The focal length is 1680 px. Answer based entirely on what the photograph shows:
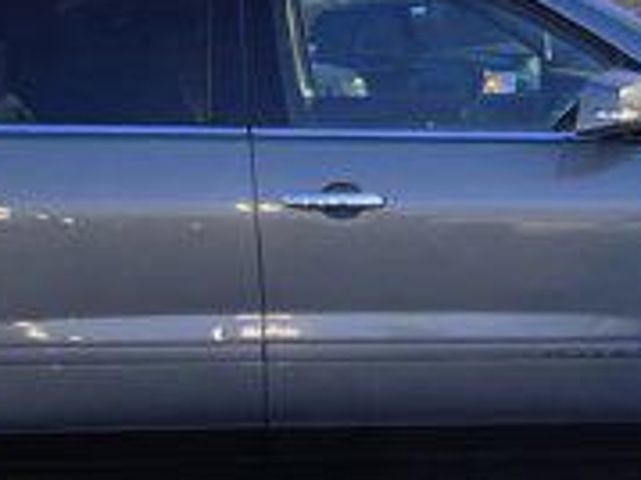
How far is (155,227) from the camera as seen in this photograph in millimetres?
4189

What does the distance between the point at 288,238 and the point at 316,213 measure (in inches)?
3.7

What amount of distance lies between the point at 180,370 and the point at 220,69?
0.78 meters

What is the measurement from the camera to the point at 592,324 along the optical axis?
167 inches

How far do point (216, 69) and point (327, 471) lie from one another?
1.07 meters

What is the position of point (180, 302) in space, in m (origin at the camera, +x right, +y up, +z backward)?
(-0.35, -0.16, -4.22)

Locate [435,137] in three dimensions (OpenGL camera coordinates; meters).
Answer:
(0.29, 0.26, -4.25)

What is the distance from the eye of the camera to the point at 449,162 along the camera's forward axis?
4220 millimetres

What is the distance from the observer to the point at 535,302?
166 inches

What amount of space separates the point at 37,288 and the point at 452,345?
1.05 metres

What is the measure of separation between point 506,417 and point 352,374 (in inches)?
16.1

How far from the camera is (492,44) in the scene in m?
4.38

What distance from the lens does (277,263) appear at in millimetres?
4194

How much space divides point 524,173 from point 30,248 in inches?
49.2

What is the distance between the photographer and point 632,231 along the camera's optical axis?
13.8 ft

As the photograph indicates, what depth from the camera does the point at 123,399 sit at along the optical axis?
424 cm

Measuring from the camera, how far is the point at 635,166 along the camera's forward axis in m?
4.23

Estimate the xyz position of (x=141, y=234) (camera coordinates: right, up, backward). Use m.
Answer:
(-0.45, 0.01, -4.19)
